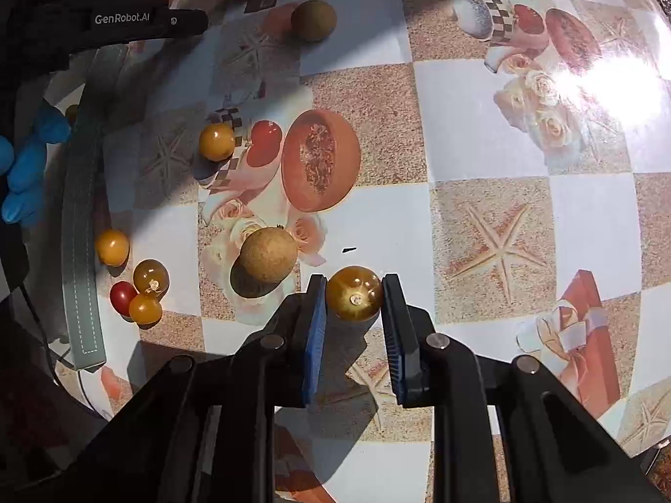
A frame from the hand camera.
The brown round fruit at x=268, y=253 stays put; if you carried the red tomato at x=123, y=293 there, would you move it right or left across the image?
Right

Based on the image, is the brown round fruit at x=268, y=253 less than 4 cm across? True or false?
True

